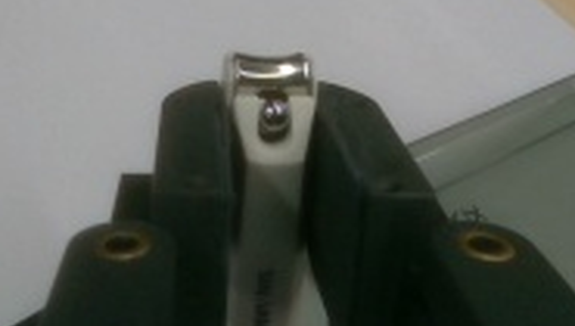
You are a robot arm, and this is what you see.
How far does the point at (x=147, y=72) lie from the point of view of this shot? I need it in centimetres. 25.5 centimetres
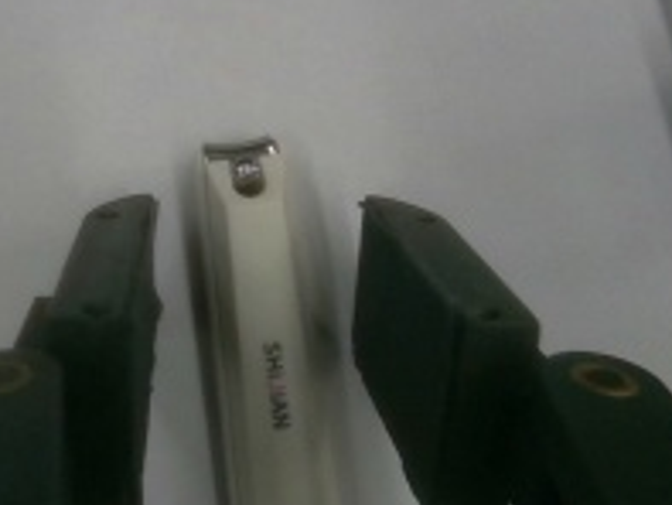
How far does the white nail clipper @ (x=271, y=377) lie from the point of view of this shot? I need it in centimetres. 10.3 centimetres
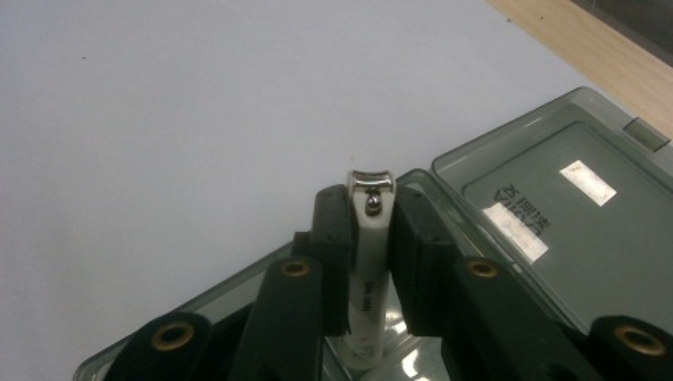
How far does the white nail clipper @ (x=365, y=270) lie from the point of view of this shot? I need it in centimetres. 8.8 centimetres
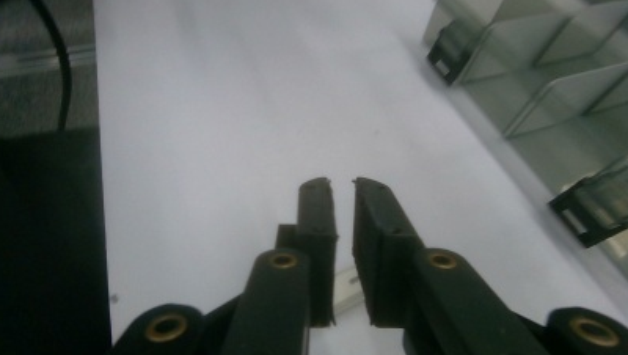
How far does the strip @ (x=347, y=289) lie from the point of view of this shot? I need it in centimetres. 14.5 centimetres
